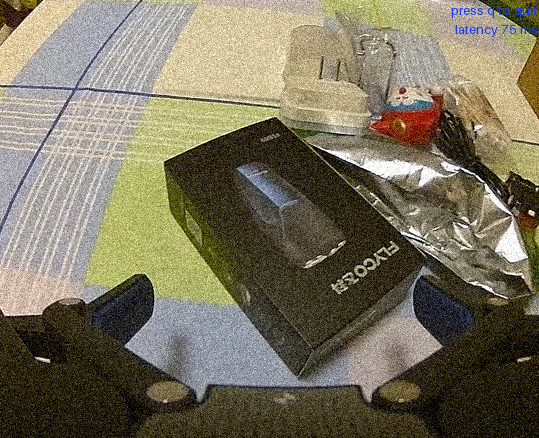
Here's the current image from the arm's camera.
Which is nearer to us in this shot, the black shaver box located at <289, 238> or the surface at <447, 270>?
black shaver box located at <289, 238>

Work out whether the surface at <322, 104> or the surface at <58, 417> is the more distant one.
surface at <322, 104>

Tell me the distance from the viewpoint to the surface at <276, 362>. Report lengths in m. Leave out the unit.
0.199

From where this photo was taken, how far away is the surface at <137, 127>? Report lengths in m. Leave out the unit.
0.289

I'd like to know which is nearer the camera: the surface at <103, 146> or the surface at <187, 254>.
surface at <187, 254>

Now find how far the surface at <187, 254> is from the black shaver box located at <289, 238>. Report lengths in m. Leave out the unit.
0.073

